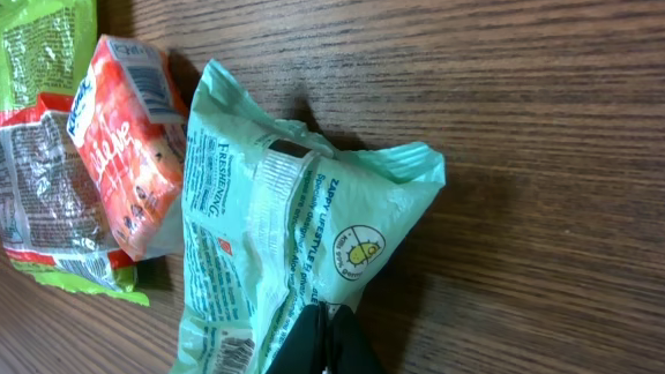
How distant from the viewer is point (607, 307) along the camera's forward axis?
89 mm

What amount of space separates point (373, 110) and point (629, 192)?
0.07m

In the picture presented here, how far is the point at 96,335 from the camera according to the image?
0.22 m

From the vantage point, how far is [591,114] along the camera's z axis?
3.40 inches

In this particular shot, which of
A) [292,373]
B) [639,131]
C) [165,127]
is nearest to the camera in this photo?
[292,373]

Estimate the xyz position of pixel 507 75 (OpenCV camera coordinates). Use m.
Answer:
(0.044, -0.028, 0.094)

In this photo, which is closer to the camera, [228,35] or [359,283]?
[359,283]

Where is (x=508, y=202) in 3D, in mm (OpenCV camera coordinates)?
(46, 4, 98)

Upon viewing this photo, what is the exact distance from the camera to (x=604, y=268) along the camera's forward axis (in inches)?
3.49

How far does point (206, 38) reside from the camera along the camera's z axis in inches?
5.81

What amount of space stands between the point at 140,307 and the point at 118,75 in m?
0.12

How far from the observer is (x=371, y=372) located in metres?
0.06

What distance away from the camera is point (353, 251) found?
0.09 meters

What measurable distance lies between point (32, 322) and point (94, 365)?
0.09m

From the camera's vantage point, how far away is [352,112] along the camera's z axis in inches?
4.64

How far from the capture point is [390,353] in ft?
0.40

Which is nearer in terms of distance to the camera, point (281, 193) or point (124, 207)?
point (281, 193)

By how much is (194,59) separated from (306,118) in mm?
61

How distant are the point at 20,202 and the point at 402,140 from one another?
0.654 feet

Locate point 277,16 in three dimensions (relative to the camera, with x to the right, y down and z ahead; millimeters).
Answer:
(-19, -59, 128)

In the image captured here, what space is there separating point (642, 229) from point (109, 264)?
7.51 inches

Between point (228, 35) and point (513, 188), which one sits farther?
point (228, 35)

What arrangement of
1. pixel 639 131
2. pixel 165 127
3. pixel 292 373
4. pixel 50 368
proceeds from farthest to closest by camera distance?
1. pixel 50 368
2. pixel 165 127
3. pixel 639 131
4. pixel 292 373
